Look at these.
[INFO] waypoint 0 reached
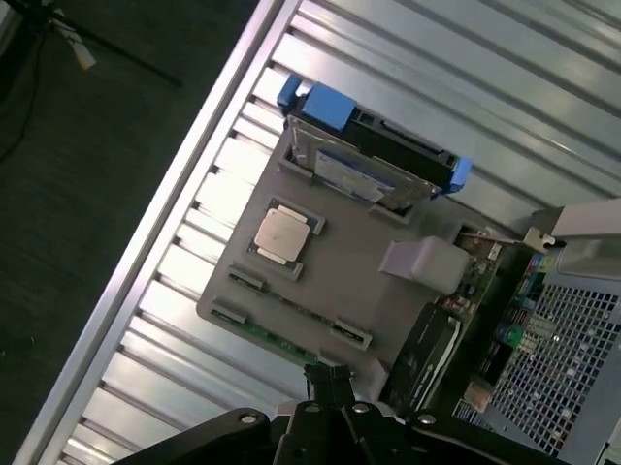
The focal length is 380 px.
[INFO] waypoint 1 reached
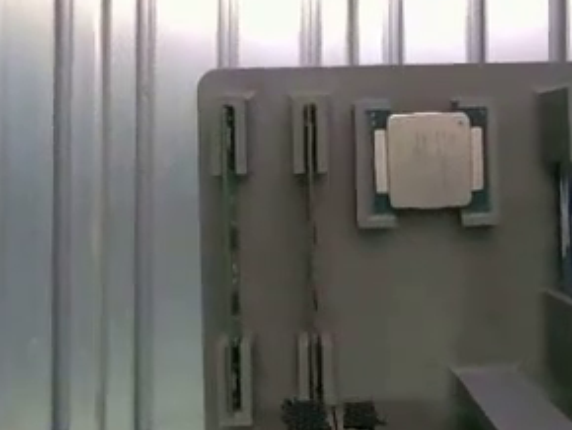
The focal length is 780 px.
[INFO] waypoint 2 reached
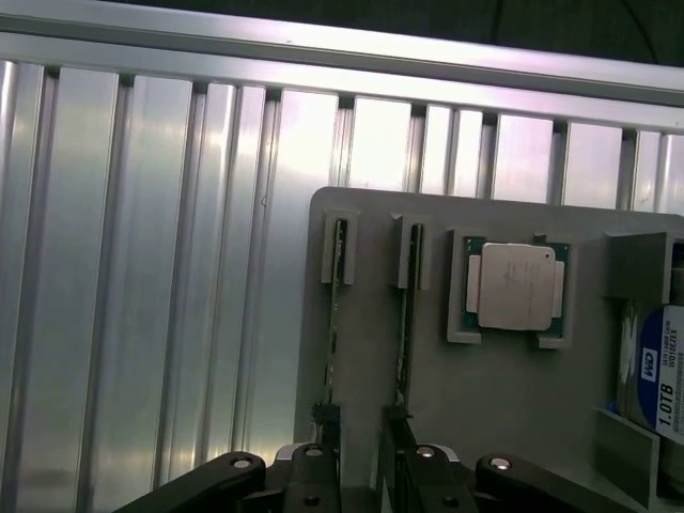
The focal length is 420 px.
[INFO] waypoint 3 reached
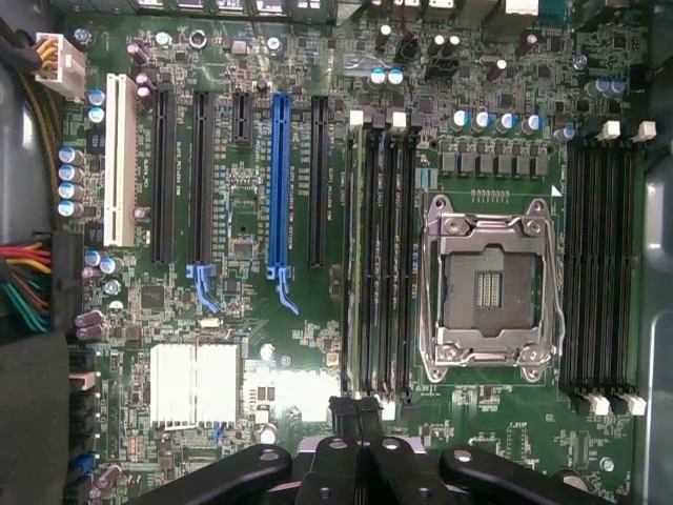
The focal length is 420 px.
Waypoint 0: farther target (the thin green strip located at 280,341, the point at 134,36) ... the point at 134,36
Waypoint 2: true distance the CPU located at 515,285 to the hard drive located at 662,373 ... 7.4 cm
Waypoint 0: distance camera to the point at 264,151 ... 38.1 cm
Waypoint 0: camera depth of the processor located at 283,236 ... 35.4 cm
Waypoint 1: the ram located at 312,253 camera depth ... 36.5 cm
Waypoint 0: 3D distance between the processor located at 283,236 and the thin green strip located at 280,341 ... 9.7 cm
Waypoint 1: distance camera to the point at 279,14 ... 36.8 cm
